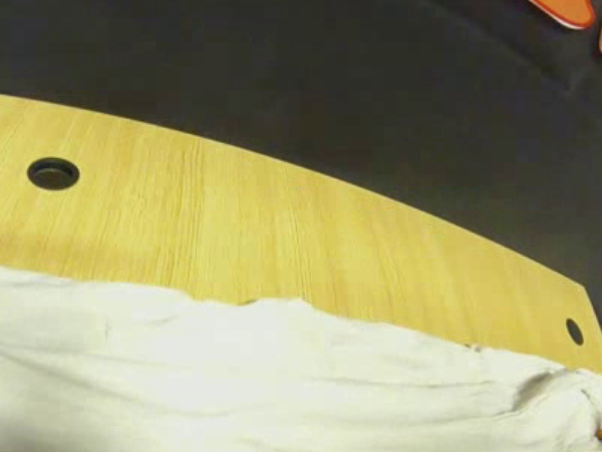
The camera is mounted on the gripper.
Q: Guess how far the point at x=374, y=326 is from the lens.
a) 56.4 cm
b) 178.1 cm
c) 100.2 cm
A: a) 56.4 cm
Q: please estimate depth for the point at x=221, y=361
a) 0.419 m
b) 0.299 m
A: a) 0.419 m
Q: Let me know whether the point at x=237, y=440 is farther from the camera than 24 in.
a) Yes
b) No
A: b) No
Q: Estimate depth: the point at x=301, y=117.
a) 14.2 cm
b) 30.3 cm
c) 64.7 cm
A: c) 64.7 cm
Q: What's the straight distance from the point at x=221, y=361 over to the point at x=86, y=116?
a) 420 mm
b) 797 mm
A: a) 420 mm
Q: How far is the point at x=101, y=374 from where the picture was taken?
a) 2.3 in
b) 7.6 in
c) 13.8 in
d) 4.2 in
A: c) 13.8 in
